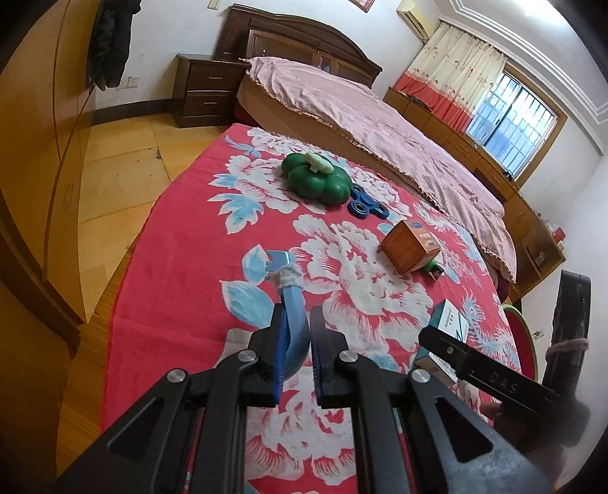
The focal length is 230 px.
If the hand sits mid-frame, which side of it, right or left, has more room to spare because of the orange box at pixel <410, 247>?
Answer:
left
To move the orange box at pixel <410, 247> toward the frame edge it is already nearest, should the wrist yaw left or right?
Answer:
left
